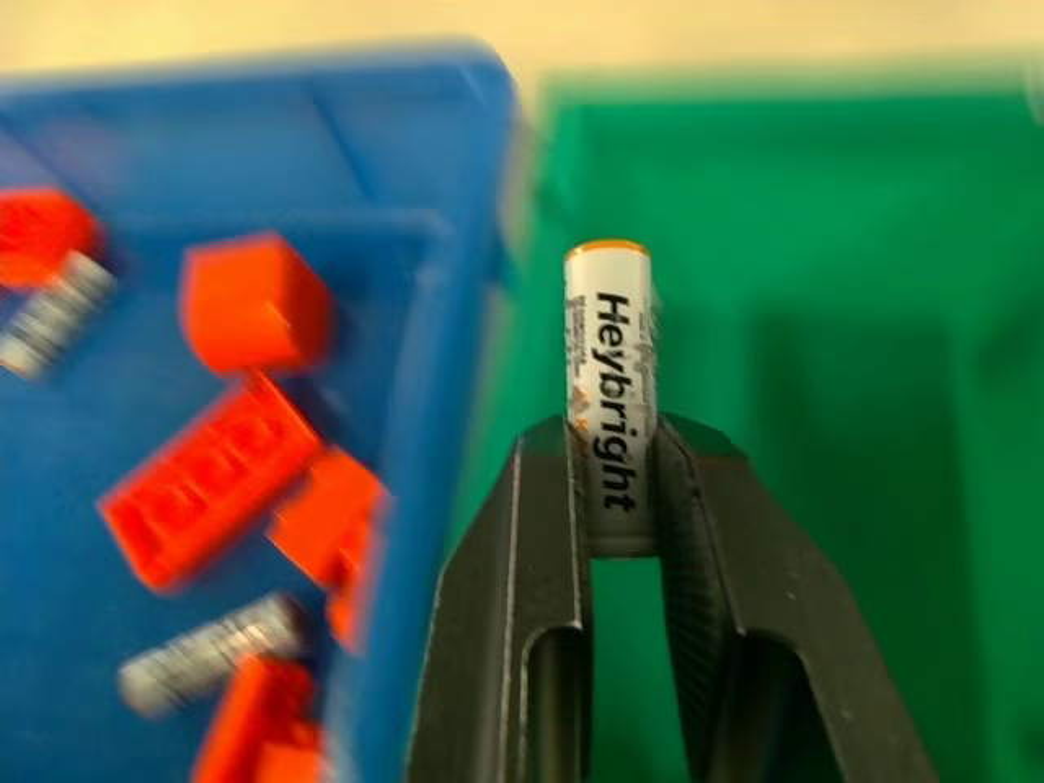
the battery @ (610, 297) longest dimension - 0.048 m
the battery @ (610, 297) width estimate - 0.012 m
